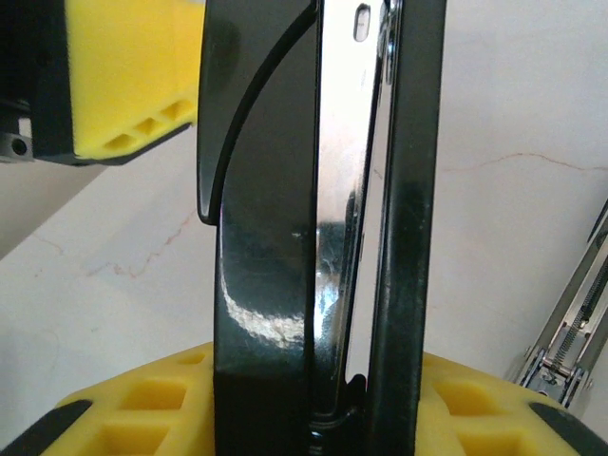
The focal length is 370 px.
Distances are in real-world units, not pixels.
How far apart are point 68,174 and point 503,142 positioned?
525 mm

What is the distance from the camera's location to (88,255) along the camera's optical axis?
38.3 cm

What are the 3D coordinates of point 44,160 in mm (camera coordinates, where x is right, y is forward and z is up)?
(-86, 123, 23)

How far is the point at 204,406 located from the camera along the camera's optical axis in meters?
0.064

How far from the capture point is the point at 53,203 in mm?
499

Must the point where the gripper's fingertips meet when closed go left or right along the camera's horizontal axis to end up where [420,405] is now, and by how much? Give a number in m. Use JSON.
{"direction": "right", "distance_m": 0.019}

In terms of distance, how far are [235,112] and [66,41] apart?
84 mm

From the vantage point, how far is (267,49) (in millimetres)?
73

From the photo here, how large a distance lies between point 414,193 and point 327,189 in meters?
0.017

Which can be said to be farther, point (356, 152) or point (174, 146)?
point (174, 146)

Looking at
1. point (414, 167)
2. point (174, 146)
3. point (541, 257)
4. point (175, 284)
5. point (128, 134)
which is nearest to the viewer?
point (414, 167)

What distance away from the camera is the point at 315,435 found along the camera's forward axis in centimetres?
7.1

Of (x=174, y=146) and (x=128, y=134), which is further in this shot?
(x=174, y=146)

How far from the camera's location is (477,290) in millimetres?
218

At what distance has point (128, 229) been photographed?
382mm

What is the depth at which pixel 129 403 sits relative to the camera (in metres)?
0.067

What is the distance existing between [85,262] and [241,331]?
14.57 inches

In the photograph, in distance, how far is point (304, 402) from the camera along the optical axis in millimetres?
69

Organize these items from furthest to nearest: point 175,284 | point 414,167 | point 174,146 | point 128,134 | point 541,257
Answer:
1. point 174,146
2. point 175,284
3. point 541,257
4. point 128,134
5. point 414,167

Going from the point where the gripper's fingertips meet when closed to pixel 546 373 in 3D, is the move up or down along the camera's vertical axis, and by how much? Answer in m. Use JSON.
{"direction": "down", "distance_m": 0.029}

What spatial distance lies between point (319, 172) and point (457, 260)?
18.9 cm

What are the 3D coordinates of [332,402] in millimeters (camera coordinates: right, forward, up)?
(6, 71, -33)

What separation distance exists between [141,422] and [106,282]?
1.077ft

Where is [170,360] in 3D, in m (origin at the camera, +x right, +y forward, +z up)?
(-0.028, 0.080, -0.029)

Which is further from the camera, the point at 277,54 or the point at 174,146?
the point at 174,146

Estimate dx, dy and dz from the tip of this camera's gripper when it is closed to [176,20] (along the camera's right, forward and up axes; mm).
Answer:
(-39, 16, 96)

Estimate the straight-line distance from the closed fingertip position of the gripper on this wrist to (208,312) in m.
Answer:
0.204
